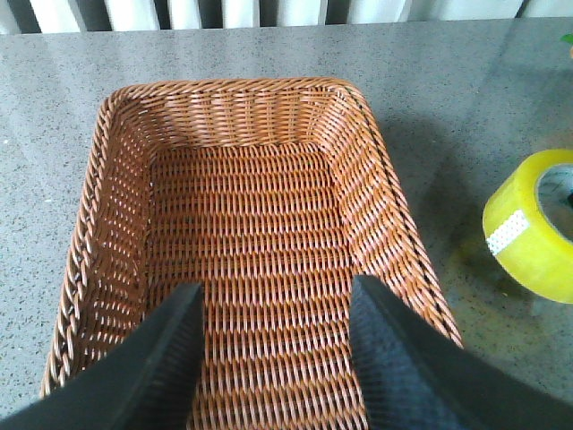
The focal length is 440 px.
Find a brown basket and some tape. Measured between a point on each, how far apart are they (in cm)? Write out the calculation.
Brown basket: at (255, 190), depth ≈ 41.4 cm
Tape: at (528, 215), depth ≈ 31.5 cm
Offset across the image ≈ 20.2 cm
Depth offset = 41.4 - 31.5 = 9.9 cm
Total distance = √(offset across the image² + depth offset²) = √(20.2² + 9.9²) = 22.5 cm
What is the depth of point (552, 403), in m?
0.064
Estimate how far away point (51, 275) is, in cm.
36.1
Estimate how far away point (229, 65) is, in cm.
55.4
